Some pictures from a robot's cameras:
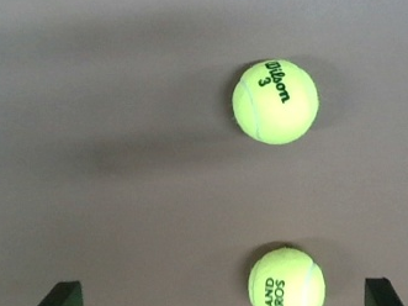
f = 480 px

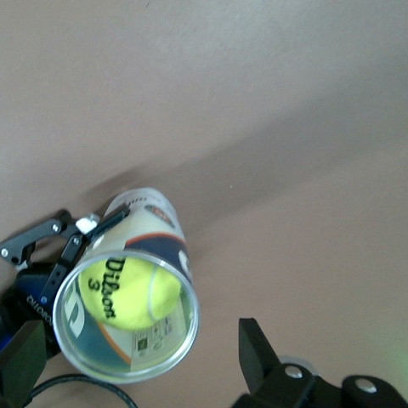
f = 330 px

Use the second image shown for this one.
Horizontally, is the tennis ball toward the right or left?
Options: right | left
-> left
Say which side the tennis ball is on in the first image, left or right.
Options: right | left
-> right
